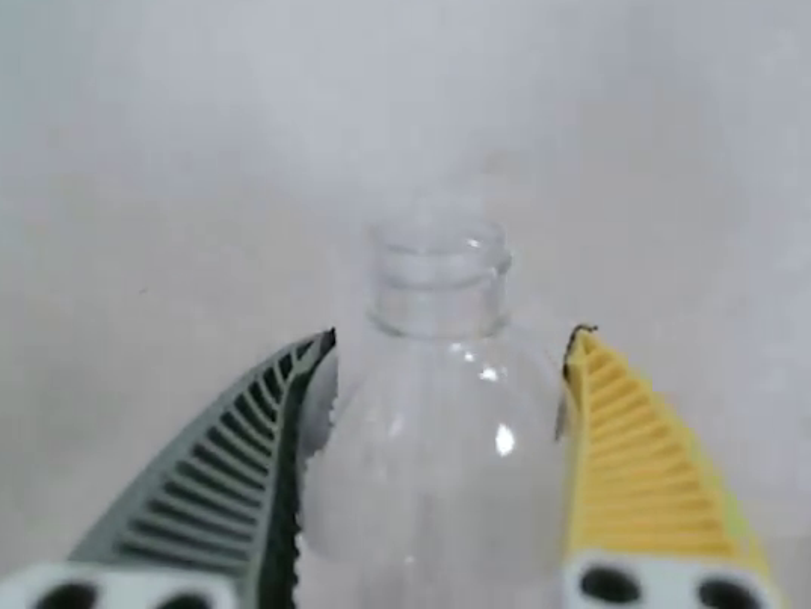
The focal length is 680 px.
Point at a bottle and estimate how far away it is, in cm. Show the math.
Position in the image: (432, 503)
Opposite edges: (332, 409), (563, 412)
Apparent size = √((563 − 332)² + (412 − 409)²) = 231 px
True size ≈ 4.6 cm
Depth = focal length × true size / apparent size = 680 × 4.6 / 231 = 13.5 cm
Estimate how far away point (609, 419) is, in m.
0.13
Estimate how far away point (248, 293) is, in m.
0.19
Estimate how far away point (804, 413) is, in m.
0.20
